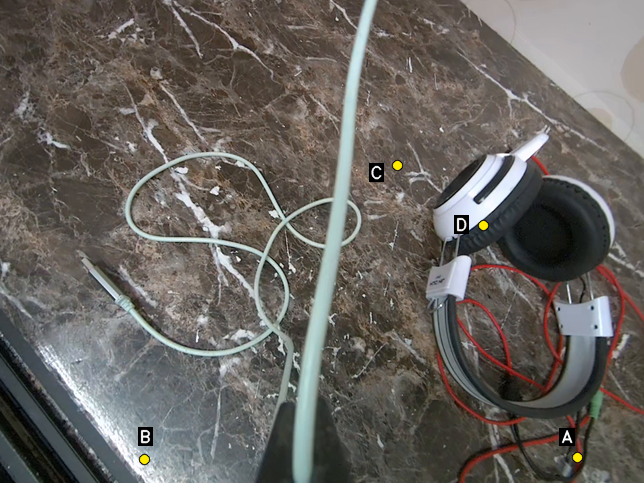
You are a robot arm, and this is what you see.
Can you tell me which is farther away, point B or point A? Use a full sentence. Of point B and point A, the one with the larger depth is point A.
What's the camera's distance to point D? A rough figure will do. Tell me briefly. The depth of point D is 0.28 m.
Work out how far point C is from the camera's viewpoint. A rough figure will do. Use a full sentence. Along the camera's viewing axis, point C is 0.37 m out.
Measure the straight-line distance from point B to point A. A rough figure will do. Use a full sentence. The 3D distance between point B and point A comes to 0.39 m.
